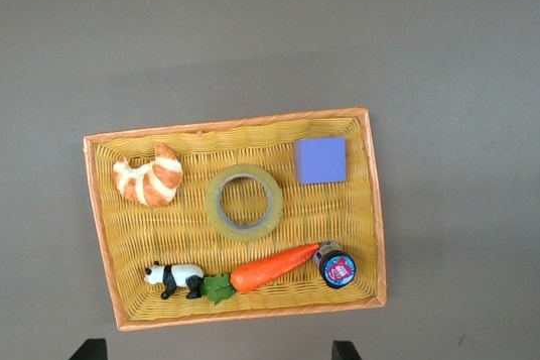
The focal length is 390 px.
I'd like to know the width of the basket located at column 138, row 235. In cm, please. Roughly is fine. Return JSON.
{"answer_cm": 28}
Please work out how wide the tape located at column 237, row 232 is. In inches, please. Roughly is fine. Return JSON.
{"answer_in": 4}
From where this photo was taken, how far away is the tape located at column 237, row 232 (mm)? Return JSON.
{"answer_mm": 579}
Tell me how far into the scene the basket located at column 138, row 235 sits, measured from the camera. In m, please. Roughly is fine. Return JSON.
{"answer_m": 0.61}
